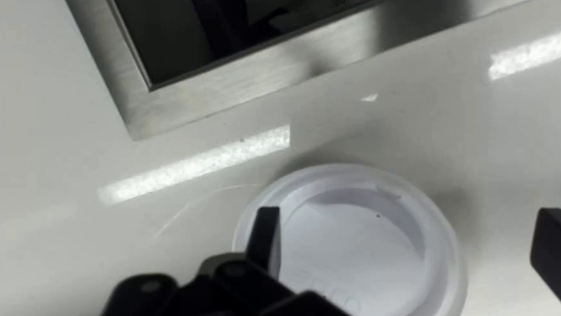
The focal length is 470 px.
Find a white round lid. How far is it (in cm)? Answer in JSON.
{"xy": [352, 256], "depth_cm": 20.0}
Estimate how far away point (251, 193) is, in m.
0.198
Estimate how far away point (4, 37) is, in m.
0.193
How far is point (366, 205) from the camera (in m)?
0.190
